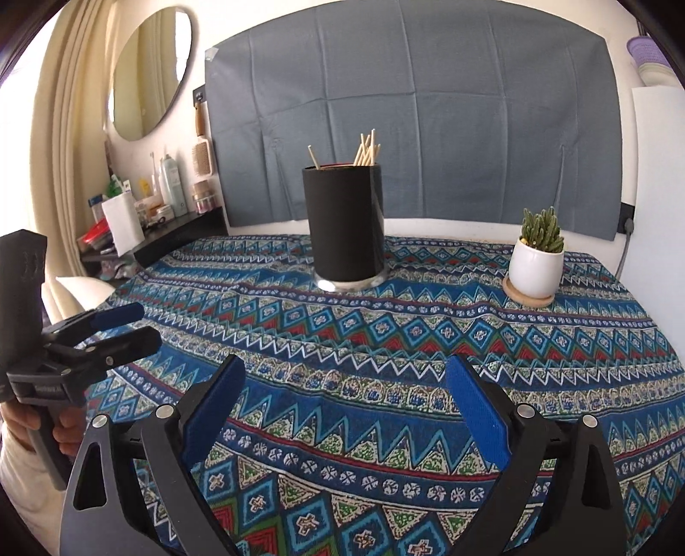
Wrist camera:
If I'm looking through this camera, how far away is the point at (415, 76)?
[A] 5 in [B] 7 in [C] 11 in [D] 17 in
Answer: D
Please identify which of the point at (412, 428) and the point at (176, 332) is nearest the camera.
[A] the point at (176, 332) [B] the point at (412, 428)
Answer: B
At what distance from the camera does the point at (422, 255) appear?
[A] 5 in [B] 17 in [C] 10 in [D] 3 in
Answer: B
